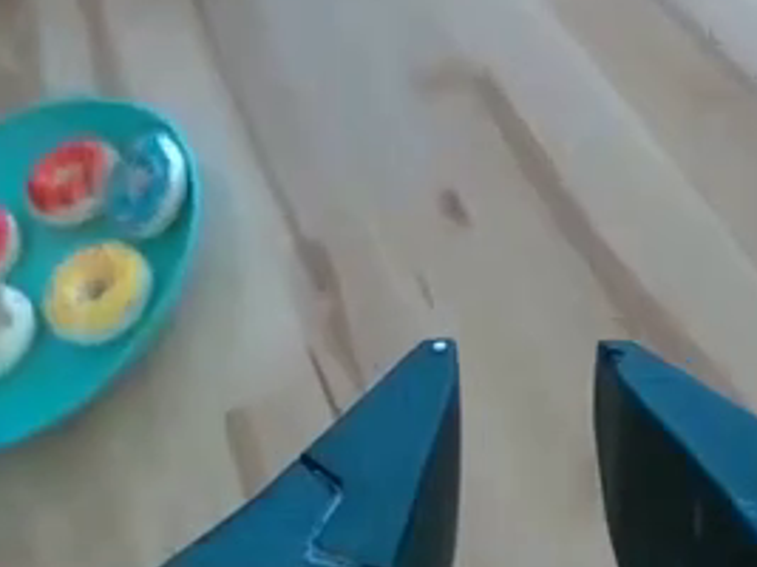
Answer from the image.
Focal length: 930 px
- distance camera the yellow donut @ [97, 293]
1: 16.2 inches 2: 29.5 inches
- 1
- Would you mind estimating how wide the yellow donut @ [97, 293] is?
1: 1.9 inches 2: 1.0 inches
- 1
